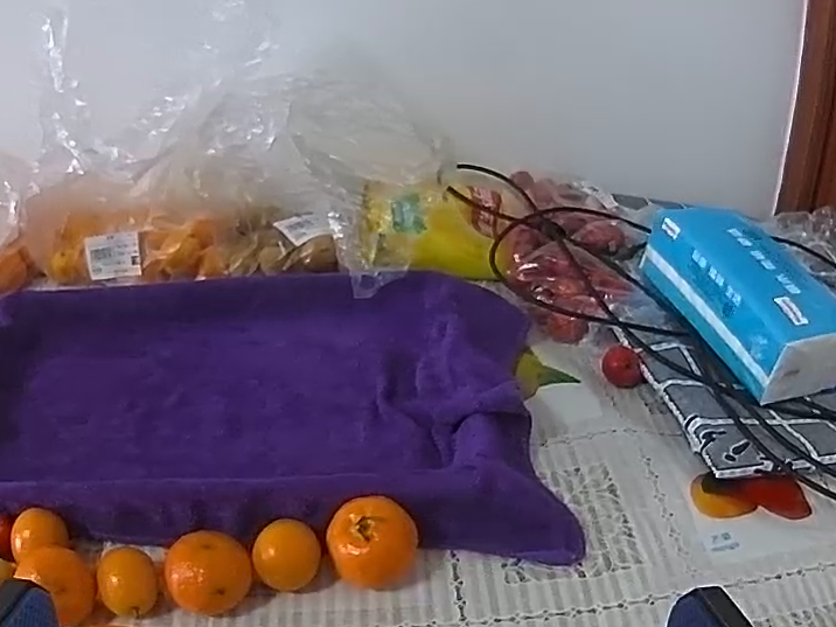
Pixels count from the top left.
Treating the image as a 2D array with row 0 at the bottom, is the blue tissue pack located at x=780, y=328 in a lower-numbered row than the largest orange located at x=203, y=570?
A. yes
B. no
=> B
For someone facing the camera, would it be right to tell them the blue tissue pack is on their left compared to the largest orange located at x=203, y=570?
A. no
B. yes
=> B
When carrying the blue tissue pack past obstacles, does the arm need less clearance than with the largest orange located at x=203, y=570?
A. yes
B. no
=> B
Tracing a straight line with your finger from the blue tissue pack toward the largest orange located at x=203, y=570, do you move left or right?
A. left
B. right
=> A
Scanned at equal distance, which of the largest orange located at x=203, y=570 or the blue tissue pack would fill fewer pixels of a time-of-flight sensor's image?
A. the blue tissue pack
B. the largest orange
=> B
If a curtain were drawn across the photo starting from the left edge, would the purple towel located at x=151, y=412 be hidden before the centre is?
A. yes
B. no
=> A
